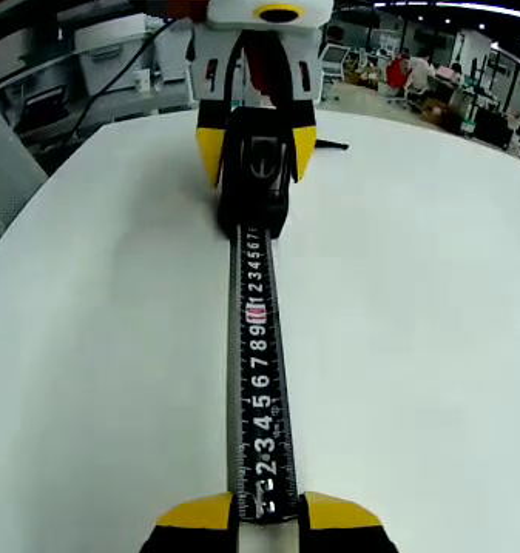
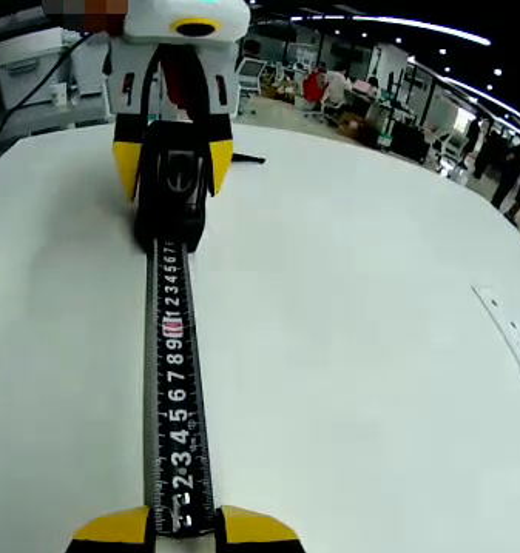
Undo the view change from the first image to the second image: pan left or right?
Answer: Left.
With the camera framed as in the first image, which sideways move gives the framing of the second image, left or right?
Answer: Right.
